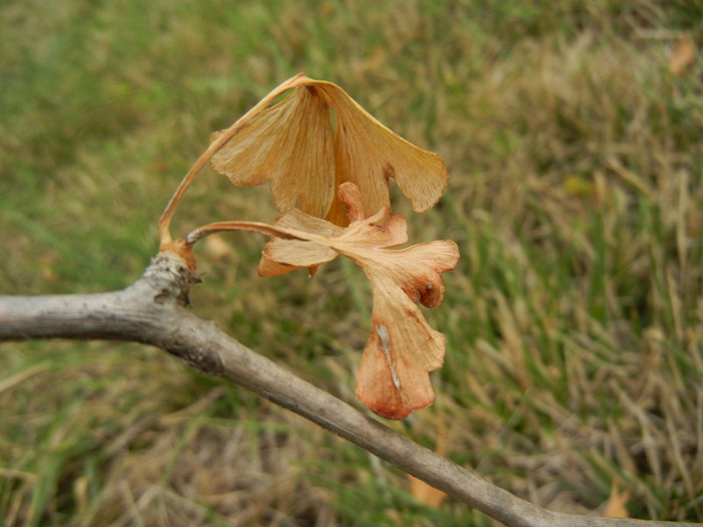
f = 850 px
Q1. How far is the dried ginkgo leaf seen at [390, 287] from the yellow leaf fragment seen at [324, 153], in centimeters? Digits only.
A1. 3.4

